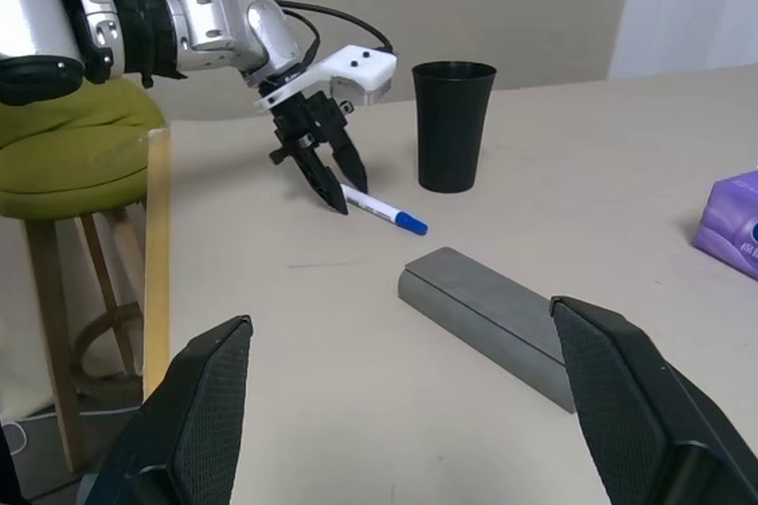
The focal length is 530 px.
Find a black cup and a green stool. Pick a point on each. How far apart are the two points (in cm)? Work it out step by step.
Black cup: pixel (452, 90), depth ~ 49.9 cm
Green stool: pixel (49, 161), depth ~ 85.2 cm
Difference across the image ~ 59.8 cm
Depth difference = 85.2 - 49.9 = 35.3 cm
Total distance = sqrt(difference across the image**2 + depth difference**2) = sqrt(59.8**2 + 35.3**2) = 69.4 cm
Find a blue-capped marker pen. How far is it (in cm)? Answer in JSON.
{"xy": [364, 202], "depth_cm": 53.4}
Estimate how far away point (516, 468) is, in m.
0.281
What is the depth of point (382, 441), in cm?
29.8
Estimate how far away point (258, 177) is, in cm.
61.0
